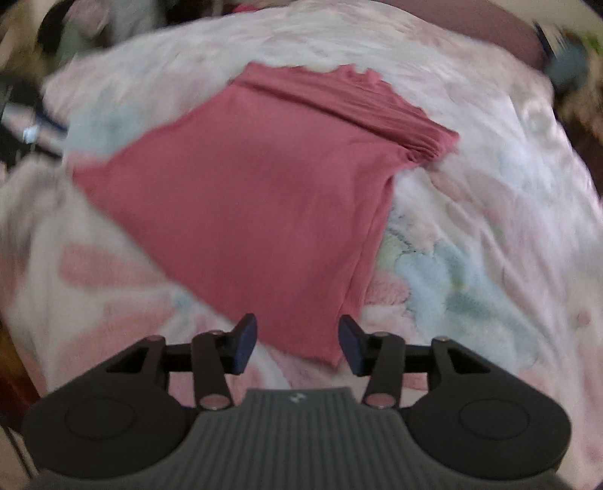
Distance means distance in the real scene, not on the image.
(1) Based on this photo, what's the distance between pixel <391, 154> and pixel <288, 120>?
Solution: 15.6 cm
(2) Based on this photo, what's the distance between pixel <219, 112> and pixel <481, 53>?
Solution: 146.0 cm
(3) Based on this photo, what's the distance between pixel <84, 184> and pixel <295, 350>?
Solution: 30.3 cm
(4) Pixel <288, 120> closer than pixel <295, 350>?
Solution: No
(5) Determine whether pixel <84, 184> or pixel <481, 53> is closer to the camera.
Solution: Pixel <84, 184>
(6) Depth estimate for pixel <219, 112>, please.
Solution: 36.6 cm
